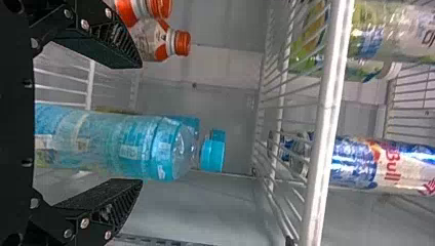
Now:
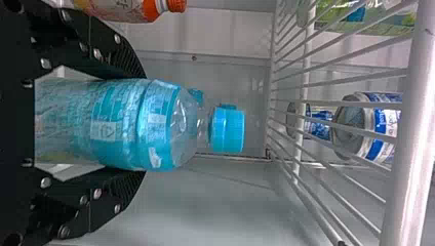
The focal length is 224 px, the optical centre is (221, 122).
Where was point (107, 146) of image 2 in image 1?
[130, 162]
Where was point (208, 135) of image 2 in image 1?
[199, 158]
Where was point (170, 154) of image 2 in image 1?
[171, 169]
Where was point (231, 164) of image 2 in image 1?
[221, 179]
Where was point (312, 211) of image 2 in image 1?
[277, 218]
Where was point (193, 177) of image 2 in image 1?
[188, 188]
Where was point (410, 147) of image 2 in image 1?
[314, 172]
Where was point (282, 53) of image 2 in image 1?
[268, 88]
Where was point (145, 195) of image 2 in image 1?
[148, 200]
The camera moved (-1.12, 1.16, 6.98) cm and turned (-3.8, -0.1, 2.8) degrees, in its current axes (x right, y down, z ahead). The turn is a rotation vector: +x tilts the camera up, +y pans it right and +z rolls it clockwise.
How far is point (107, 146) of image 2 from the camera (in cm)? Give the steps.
Same point in image 1: (130, 162)
Lens distortion: small
With the camera's turn undone = (130, 162) rotated by (3.8, 0.1, -2.8) degrees = (133, 151)
Disparity in x = 133 - 107 = 26 px
Pixels from centre = 133 - 221 = -88 px
Depth = (focal length × move right - pixels from centre × move ahead) / disparity = (224 × (-1.12) - (-88) × 6.98) / 26 = (-250.88 - (-614.24)) / 26 = 363.36 / 26 = 14.0 cm
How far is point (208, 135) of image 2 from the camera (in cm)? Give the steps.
Same point in image 1: (199, 158)
Lens distortion: small
With the camera's turn undone = (199, 158) rotated by (3.8, 0.1, -2.8) degrees = (201, 144)
Disparity in y = 144 - 135 = 9 px, too small to triangulate
Estimated depth ≈ 15.3 cm
